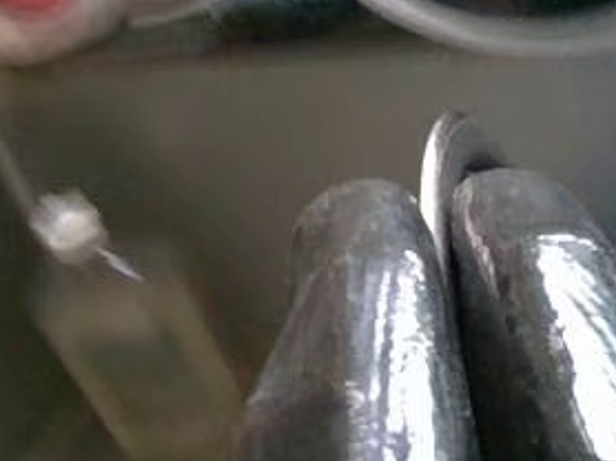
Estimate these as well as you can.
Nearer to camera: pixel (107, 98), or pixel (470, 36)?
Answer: pixel (470, 36)
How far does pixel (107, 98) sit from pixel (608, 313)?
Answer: ~427 mm
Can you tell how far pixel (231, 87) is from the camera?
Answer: ~427 mm
